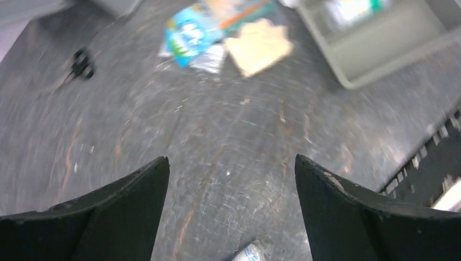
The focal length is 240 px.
Operator: Estimate the left/right move needed to align the gripper with the grey divided tray @ (367,50).
Robot: right: 17.9cm
Operator: Which way should the end effector shift to line up with the white bottle @ (348,11), left or right?
Robot: right
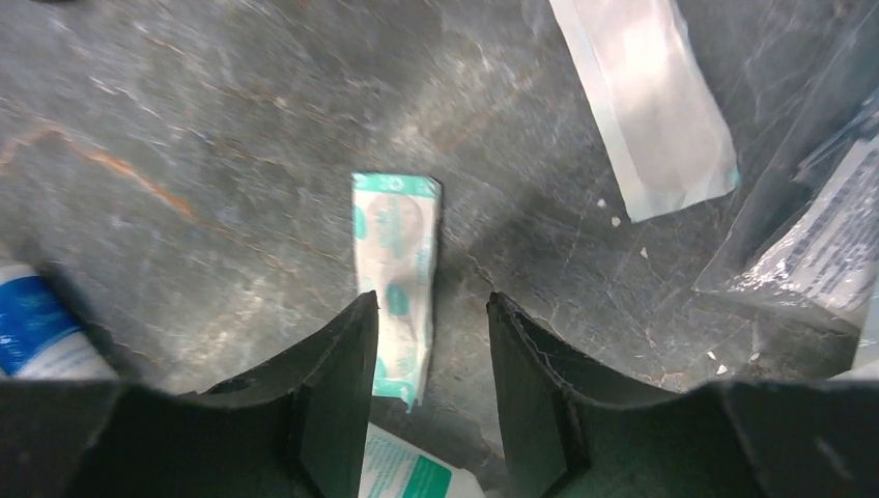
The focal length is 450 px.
Operator: Estimate the left/right move needed to align the gripper with the white bottle @ (404,472).
Robot: left: 1.0cm
Operator: Which way should the end effector shift to line up with the teal-and-white sachet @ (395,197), left or right?
Robot: left
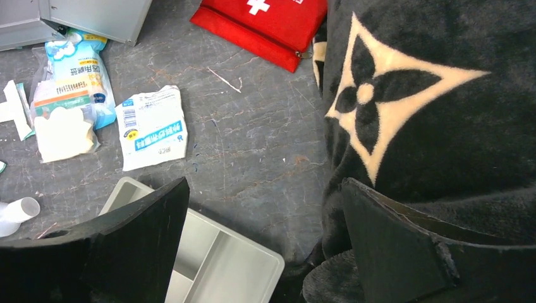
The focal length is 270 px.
Operator: Estimate the left/right move needed to align the gripper with the red first-aid pouch.
Robot: right: 0.8cm
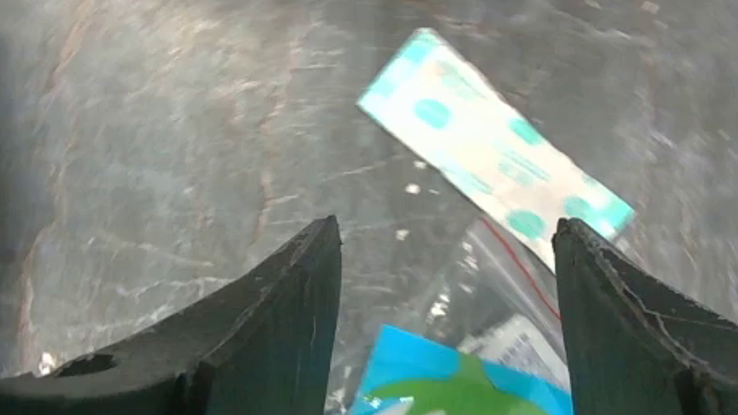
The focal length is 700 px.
Operator: Estimate the left/right move needed to align the gripper with the teal-and-white sachet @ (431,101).
Robot: left: 0.5cm
